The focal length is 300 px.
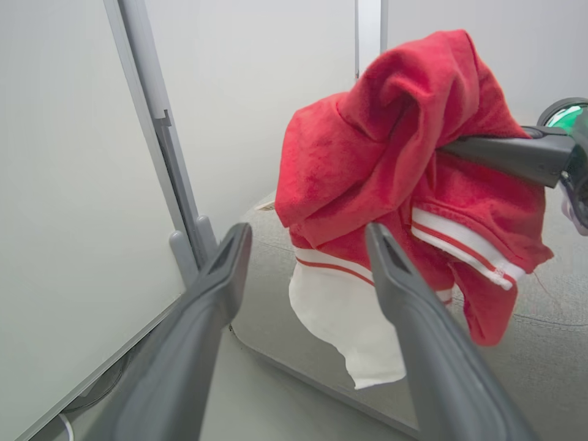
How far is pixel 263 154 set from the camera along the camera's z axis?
3.101ft

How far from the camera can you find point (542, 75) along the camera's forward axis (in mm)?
843

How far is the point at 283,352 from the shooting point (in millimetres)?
504

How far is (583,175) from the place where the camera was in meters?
0.130

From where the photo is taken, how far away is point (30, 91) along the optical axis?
1.469 ft

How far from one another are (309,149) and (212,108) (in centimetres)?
66.1

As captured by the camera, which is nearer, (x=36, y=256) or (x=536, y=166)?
(x=536, y=166)

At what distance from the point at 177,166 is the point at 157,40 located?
25.4 cm

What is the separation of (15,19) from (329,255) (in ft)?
1.820

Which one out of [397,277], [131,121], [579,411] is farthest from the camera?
[131,121]

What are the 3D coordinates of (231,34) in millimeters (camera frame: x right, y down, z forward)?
(-155, -464, 737)

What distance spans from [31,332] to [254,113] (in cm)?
69.2

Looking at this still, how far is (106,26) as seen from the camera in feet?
1.684

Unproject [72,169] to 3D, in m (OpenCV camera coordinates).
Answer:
(-0.370, -0.085, 0.519)

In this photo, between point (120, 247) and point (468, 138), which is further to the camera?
point (120, 247)

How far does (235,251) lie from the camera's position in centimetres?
9.3

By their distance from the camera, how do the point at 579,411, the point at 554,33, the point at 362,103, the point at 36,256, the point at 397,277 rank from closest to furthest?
the point at 397,277, the point at 362,103, the point at 579,411, the point at 36,256, the point at 554,33

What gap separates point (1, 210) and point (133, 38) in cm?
36.7

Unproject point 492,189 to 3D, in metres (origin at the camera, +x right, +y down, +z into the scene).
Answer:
(0.114, -0.018, 0.161)

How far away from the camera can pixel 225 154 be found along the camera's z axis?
810 mm

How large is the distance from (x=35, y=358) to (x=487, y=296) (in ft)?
2.207

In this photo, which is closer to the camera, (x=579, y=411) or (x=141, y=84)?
(x=579, y=411)

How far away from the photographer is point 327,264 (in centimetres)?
21.5
